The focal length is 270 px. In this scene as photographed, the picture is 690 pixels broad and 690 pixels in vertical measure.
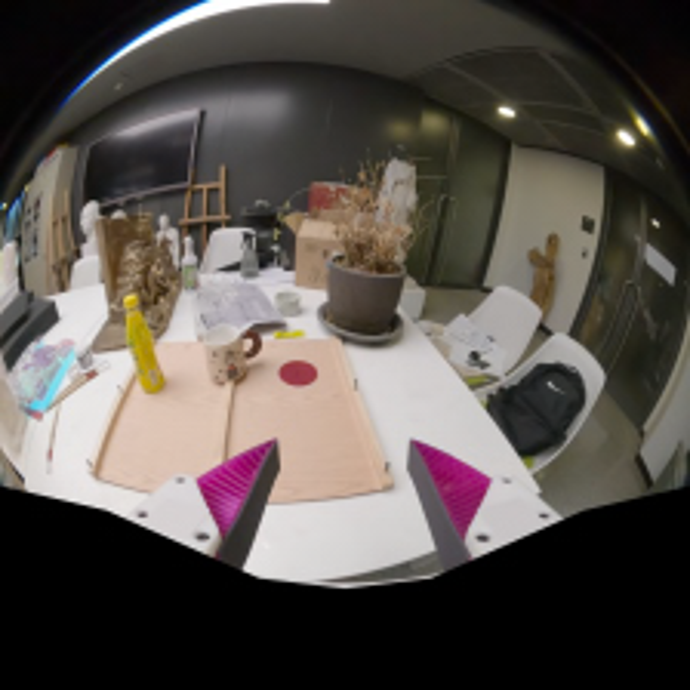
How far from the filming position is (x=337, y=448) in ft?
1.520

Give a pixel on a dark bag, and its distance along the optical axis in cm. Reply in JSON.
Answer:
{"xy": [543, 405], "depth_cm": 79.9}

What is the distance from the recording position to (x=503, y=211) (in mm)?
3289

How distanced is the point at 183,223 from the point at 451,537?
283.6 centimetres

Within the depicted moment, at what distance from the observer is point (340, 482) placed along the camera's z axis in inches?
15.90

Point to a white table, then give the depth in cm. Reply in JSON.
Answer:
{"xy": [463, 401], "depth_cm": 61.1}

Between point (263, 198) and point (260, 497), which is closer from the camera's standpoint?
point (260, 497)

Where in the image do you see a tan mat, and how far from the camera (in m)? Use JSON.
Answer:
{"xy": [247, 426], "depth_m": 0.476}

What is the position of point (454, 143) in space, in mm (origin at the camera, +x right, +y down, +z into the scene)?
(1392, -2568, 2490)

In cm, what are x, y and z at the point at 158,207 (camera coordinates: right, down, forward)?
(-186.6, -135.9, 192.0)

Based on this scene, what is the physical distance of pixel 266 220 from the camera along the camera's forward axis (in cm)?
237.1

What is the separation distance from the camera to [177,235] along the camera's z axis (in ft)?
6.500

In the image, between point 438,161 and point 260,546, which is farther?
point 438,161

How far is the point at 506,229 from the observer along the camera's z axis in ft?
11.139

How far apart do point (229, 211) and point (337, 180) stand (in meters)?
1.116

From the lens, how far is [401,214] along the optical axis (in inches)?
79.53

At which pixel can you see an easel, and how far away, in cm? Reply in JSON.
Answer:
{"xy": [204, 211], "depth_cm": 209.8}

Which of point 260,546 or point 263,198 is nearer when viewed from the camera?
point 260,546

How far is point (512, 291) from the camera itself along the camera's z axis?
1315mm

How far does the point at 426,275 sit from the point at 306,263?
2.900 meters

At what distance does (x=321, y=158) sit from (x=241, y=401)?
2.571 meters

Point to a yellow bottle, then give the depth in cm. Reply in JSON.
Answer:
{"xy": [143, 343], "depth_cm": 43.1}

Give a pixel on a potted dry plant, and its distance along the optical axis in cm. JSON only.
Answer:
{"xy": [368, 284], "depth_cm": 69.0}
